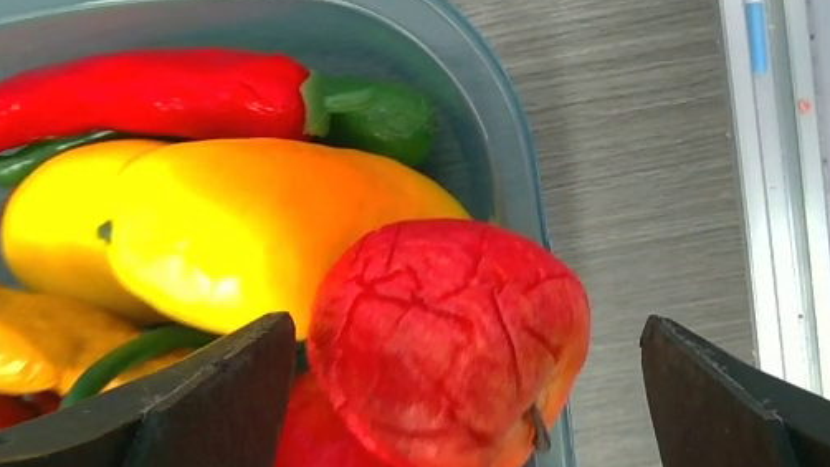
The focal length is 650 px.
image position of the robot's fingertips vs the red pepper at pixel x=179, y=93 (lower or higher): lower
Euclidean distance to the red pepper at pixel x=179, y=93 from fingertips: 11.4 cm
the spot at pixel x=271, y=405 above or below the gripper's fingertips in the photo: below
